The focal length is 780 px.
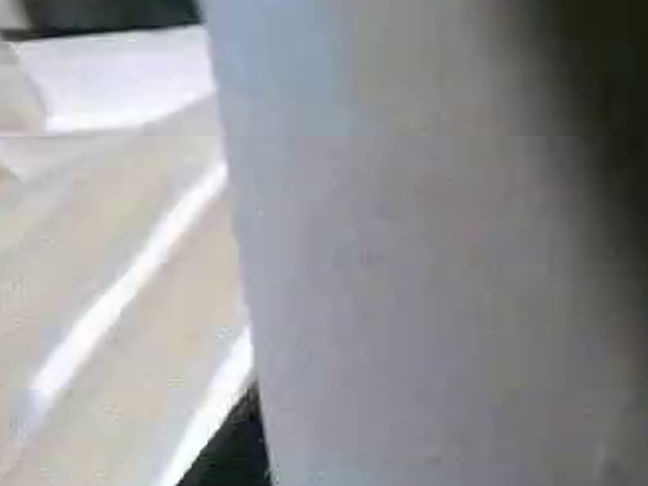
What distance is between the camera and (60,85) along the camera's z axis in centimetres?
56.4

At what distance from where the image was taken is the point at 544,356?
4.6 cm

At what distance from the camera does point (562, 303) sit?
44mm

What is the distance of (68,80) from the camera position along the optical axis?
0.56 m

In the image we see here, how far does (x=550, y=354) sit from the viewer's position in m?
0.05

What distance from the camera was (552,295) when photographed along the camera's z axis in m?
0.04

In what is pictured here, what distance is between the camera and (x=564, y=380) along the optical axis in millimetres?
46

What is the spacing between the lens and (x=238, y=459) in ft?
0.28

